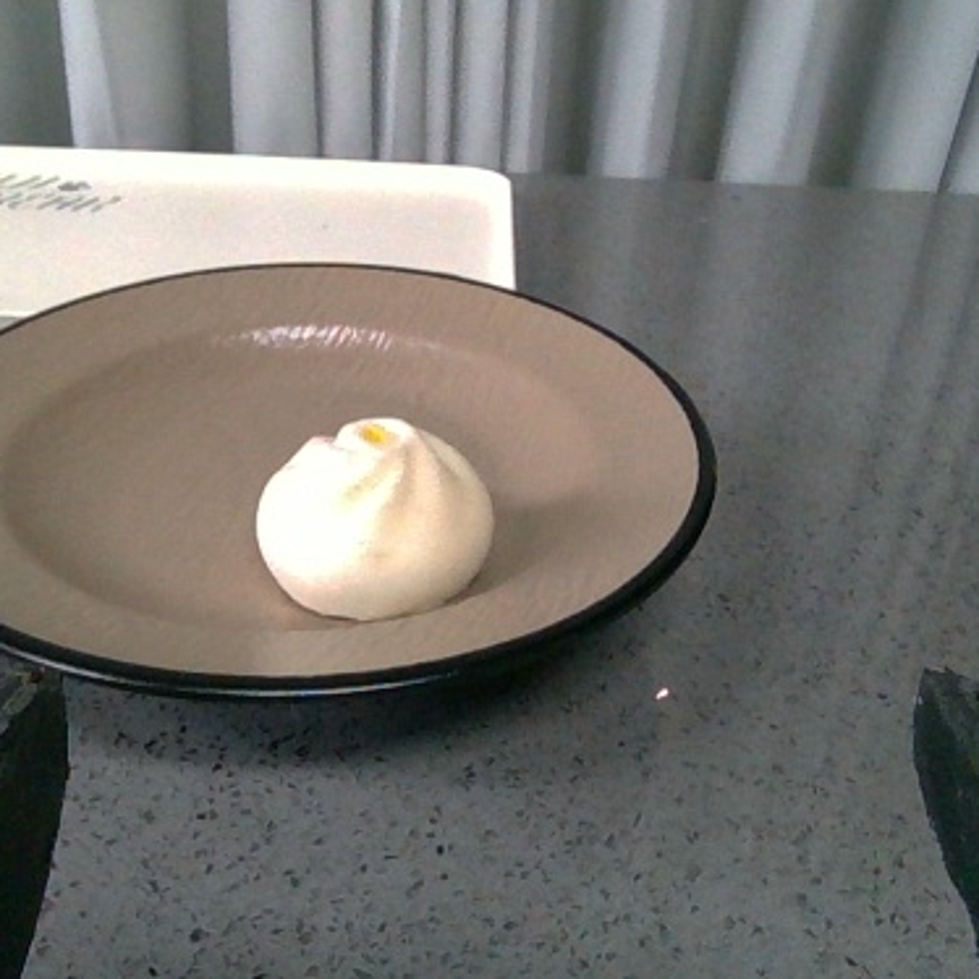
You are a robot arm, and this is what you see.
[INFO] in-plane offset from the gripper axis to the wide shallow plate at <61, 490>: left by 0.10 m / down by 0.09 m
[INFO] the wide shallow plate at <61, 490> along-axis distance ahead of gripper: 0.18 m
